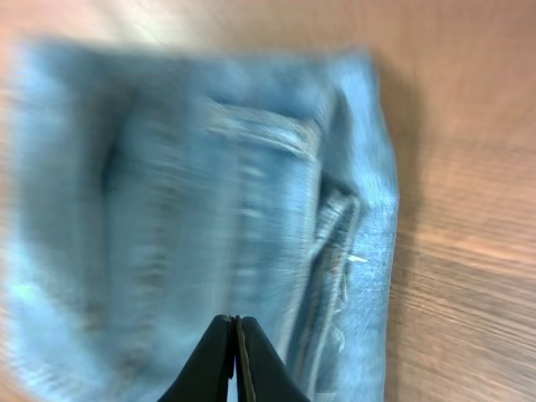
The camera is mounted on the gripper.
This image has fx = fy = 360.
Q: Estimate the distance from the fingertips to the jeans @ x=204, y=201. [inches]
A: 5.2
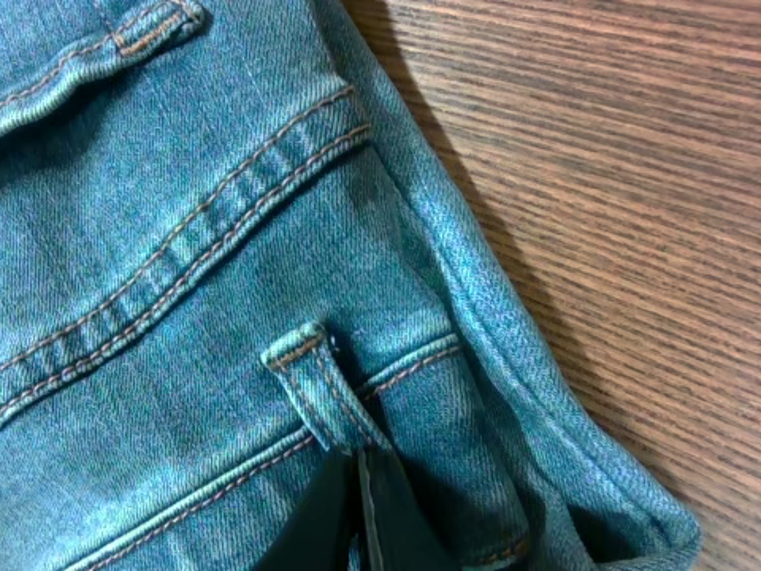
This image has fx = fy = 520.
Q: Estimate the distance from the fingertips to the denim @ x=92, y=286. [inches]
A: 2.9
